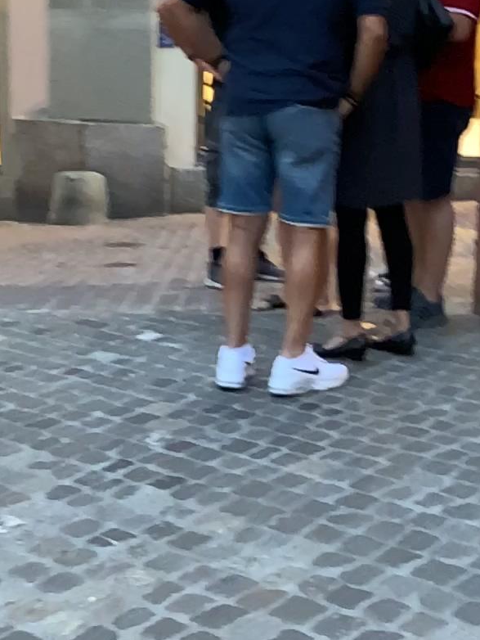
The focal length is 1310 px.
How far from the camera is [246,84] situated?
4.08 metres

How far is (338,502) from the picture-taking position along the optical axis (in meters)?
3.23

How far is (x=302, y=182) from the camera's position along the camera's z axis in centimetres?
439

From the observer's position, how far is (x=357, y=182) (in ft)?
14.8

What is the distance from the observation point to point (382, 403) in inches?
155

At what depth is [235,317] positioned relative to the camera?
14.2 ft

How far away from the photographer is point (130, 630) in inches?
105

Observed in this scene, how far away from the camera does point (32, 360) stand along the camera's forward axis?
466 cm

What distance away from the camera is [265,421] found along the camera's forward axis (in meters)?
3.85
